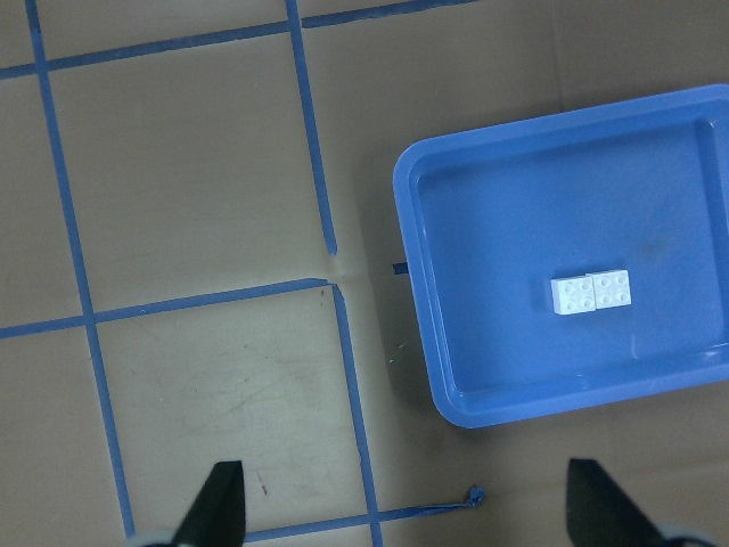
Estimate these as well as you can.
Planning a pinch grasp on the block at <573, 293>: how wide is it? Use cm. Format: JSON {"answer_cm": 3.7}
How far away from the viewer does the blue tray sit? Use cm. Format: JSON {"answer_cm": 50.6}
